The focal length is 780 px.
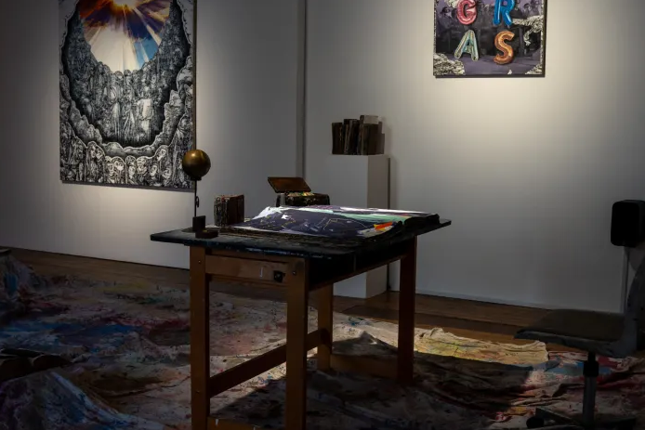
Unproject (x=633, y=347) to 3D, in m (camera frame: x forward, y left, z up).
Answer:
(2.61, -1.05, -0.45)

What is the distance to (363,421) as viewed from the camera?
3.21m

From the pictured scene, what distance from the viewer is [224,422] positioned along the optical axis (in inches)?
119

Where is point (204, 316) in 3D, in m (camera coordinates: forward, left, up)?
(2.99, 0.44, -0.38)

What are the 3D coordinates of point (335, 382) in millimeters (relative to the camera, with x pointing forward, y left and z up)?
(3686, -65, -785)

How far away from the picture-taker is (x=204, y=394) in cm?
304

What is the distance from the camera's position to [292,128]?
19.6 feet

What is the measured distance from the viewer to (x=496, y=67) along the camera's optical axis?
17.1 feet

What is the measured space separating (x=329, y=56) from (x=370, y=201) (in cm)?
121

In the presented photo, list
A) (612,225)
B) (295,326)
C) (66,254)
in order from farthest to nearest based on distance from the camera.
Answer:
(66,254) > (612,225) > (295,326)

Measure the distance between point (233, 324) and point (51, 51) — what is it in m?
3.81

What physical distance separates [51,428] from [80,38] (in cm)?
471

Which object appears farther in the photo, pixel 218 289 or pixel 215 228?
pixel 218 289

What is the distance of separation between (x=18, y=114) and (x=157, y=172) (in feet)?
5.92

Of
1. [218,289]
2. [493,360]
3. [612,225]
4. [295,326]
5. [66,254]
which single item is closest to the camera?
[295,326]

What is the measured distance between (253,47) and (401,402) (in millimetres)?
3573

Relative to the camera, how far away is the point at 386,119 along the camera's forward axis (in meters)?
5.67

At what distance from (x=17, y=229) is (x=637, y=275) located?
643cm

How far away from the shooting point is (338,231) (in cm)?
298

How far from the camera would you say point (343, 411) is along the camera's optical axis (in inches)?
130

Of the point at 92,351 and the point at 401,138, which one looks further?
the point at 401,138

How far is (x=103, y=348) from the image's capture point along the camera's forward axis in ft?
13.7

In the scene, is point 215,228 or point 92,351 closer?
point 215,228
